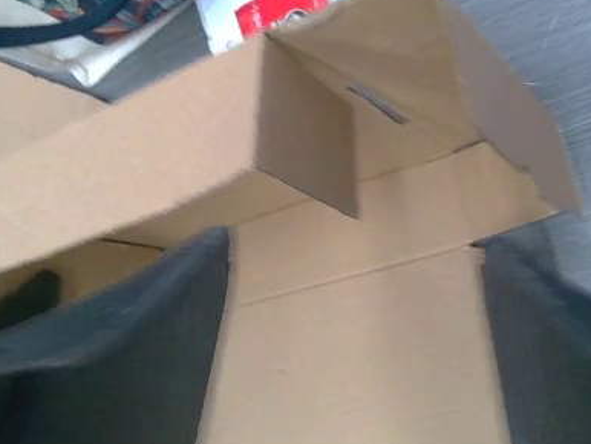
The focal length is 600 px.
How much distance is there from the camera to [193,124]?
24.8cm

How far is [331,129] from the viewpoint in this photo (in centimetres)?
27.9

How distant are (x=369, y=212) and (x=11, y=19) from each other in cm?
32.7

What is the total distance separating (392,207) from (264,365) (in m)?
0.149

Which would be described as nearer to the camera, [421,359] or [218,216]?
[421,359]

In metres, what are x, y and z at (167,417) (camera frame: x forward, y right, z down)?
(0.110, -0.022, 0.034)

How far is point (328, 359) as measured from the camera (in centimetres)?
40.6

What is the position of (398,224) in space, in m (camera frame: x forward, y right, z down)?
(0.380, 0.066, 0.001)

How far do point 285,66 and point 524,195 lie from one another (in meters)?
0.167

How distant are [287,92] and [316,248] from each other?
18.3cm

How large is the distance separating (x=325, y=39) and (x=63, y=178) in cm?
14.1

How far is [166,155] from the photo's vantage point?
25.4cm

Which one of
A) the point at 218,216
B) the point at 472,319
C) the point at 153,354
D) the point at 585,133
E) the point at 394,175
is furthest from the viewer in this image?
the point at 218,216

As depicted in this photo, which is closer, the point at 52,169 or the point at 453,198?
the point at 52,169

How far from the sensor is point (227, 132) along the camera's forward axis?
237 mm

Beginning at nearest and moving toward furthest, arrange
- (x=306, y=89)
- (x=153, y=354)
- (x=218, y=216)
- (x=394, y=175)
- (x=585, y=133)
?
1. (x=153, y=354)
2. (x=306, y=89)
3. (x=585, y=133)
4. (x=394, y=175)
5. (x=218, y=216)

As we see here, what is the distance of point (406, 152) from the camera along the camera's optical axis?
35.2 cm

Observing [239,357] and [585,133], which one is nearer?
[585,133]

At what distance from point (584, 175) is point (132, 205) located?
0.783ft

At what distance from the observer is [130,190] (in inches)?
10.33

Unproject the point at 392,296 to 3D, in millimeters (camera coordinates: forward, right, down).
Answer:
(381, 62, 47)

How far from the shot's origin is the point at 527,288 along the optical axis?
0.346 ft

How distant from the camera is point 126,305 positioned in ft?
0.326
